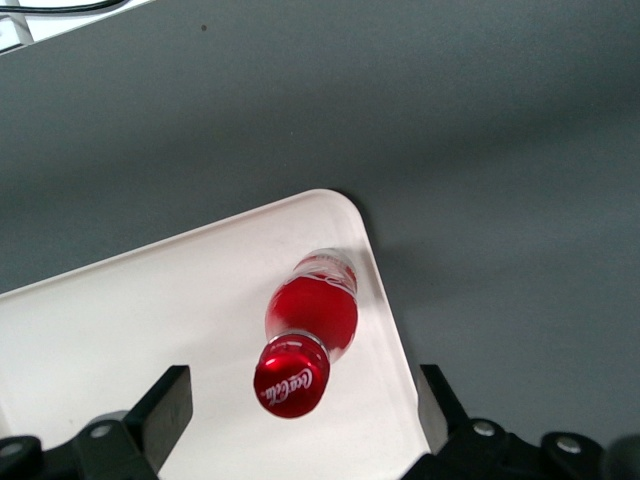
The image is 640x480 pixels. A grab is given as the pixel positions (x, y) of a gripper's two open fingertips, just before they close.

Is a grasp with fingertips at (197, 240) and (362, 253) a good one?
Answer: No

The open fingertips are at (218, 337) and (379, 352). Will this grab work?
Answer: Yes

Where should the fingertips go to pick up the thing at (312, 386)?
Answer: [[242, 339], [351, 369]]

